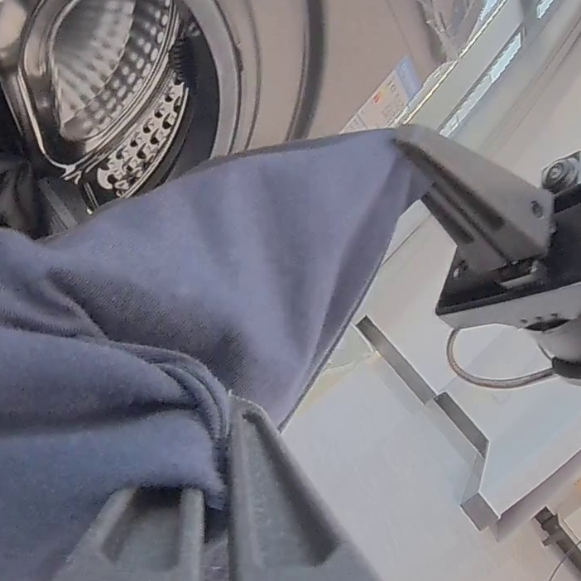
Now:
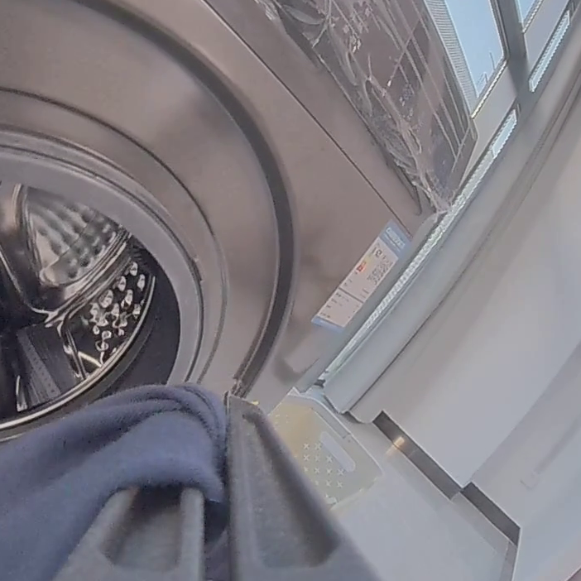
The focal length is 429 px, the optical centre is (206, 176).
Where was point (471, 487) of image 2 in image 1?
[445, 397]
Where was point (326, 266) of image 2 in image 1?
[349, 86]
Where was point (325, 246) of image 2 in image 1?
[349, 64]
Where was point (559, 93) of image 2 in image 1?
[566, 22]
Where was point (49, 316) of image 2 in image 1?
[67, 170]
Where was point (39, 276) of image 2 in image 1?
[59, 130]
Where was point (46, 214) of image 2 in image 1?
[72, 65]
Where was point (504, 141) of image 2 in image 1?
[506, 62]
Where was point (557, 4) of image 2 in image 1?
out of view
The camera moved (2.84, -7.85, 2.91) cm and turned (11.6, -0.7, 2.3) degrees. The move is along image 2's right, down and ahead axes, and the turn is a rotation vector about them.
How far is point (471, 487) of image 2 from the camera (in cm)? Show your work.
In image 1: (445, 397)
Lens distortion: too large to triangulate
Depth by eye ≈ 176.3 cm
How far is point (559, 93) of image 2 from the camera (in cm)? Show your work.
In image 1: (566, 22)
Lens distortion: too large to triangulate
Depth by eye ≈ 189.0 cm
